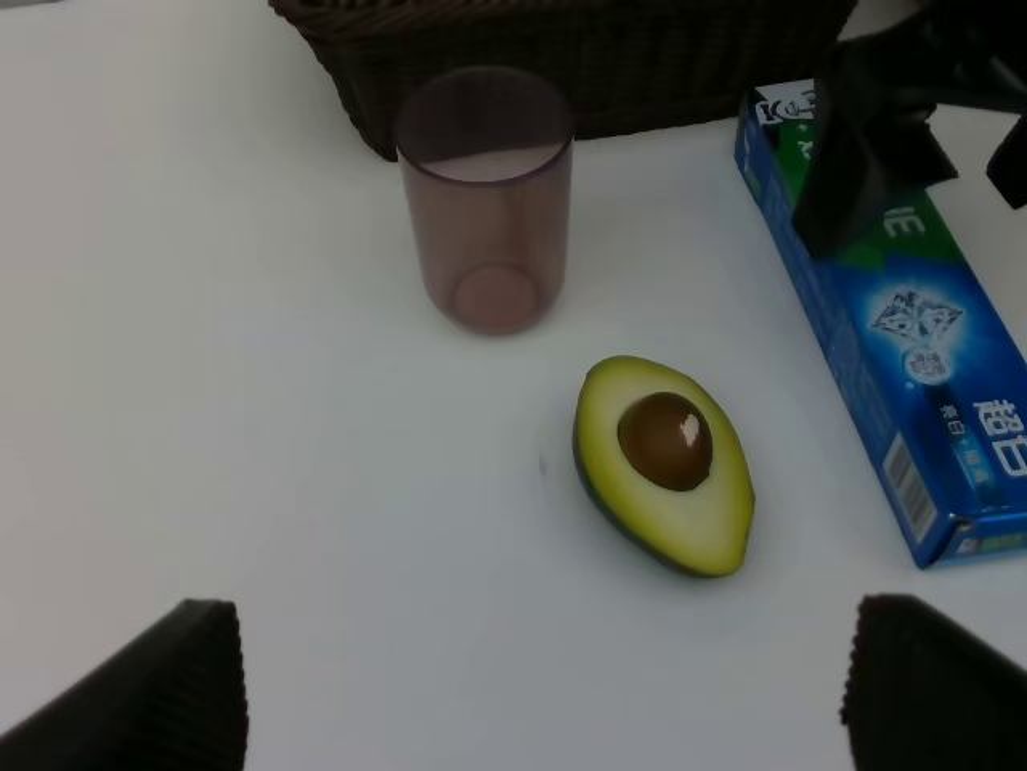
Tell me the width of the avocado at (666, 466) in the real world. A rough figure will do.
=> 0.09 meters
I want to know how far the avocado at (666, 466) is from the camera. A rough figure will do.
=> 0.36 meters
